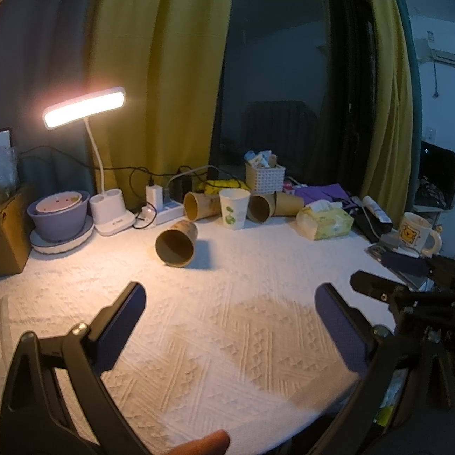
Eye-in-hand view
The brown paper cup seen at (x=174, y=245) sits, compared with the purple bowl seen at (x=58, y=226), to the right in the photo.
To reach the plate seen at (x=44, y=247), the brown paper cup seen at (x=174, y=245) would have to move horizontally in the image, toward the left.
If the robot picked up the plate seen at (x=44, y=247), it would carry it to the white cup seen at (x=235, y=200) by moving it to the right in the frame.
